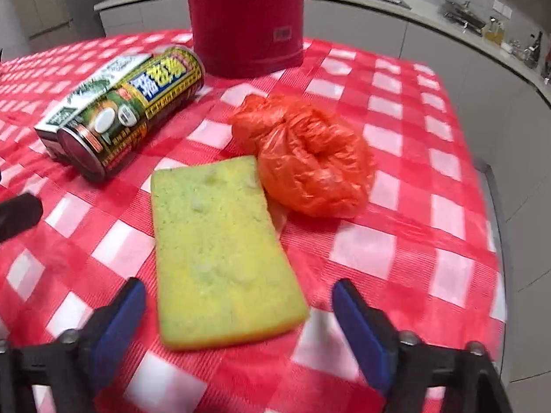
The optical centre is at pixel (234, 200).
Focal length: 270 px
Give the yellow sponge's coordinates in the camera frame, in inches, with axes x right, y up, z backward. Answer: [-0.3, -0.9, -4.8]
